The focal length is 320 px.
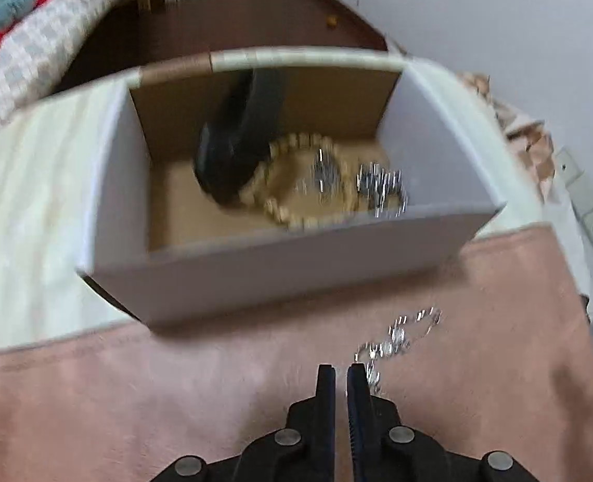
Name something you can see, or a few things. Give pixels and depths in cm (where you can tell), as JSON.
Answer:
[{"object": "wooden bead bracelet", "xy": [280, 197]}, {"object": "white cardboard box", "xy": [291, 259], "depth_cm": 12.6}, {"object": "silver chain", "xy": [397, 340]}]

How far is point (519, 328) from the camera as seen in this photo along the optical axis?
0.566 ft

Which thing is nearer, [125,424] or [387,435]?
[387,435]

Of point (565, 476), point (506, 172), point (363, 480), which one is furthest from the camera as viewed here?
point (506, 172)

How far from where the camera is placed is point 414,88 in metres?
0.176

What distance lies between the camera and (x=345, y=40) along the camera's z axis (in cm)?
129.2

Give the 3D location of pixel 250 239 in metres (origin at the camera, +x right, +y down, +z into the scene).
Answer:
(-0.015, -0.001, 0.106)

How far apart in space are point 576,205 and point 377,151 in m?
0.717

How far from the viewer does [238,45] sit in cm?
117.7

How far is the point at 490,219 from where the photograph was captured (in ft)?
0.442

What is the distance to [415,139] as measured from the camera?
0.189 metres

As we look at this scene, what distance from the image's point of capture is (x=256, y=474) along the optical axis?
0.056 metres

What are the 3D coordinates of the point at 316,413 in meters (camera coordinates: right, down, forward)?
(0.005, 0.050, 0.083)

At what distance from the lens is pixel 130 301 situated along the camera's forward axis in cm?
12.1

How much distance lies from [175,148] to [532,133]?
0.753m

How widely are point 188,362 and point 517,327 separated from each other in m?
0.207

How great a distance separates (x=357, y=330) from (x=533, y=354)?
0.132 meters

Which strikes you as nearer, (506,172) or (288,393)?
(288,393)
